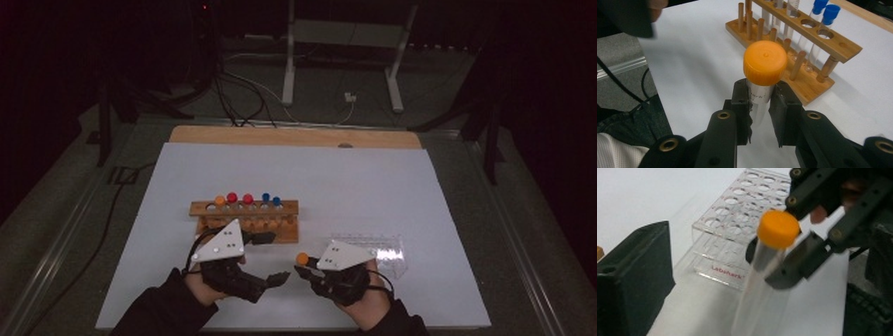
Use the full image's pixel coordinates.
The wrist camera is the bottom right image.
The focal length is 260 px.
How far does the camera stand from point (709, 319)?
271mm

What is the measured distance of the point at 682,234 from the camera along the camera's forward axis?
359mm

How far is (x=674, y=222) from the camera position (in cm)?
37.5

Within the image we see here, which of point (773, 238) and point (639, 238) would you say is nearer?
point (639, 238)

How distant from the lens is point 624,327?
0.257 feet

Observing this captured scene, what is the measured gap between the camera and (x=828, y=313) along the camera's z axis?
0.946 feet

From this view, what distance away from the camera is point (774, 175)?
361 mm

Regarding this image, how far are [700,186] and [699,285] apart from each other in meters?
0.215

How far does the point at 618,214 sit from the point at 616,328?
342mm

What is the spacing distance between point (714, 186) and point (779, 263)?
340mm

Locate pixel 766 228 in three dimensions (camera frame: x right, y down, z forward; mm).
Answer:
(11, -12, 131)

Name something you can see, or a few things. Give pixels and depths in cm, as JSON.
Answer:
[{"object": "tube", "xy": [760, 276], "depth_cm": 15.4}]

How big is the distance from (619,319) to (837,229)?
117 mm

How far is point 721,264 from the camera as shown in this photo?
0.951ft

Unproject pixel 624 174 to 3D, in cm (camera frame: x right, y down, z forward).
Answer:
(-21.9, -13.9, 45.8)

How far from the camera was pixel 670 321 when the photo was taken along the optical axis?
0.873 ft

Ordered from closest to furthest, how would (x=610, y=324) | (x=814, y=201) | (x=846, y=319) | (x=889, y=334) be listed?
1. (x=610, y=324)
2. (x=814, y=201)
3. (x=889, y=334)
4. (x=846, y=319)

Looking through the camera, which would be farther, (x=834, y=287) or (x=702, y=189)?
(x=702, y=189)
